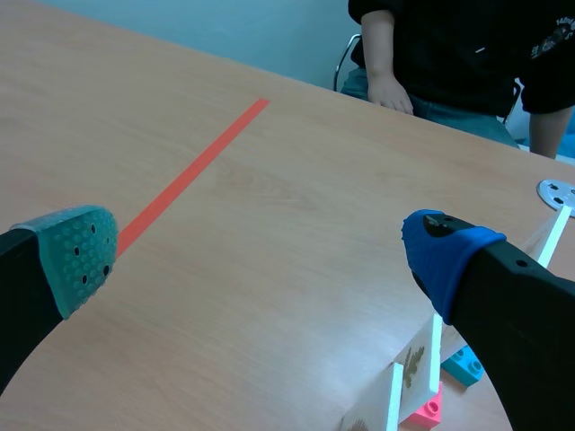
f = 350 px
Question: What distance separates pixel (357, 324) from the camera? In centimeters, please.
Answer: 33.4 centimeters

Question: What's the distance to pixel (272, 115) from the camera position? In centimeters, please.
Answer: 55.2 centimeters

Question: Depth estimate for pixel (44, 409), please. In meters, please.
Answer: 0.262 meters

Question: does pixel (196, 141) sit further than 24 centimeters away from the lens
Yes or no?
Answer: yes

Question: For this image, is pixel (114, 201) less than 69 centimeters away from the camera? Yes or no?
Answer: yes

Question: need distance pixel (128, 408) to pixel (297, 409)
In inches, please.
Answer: 5.2 inches

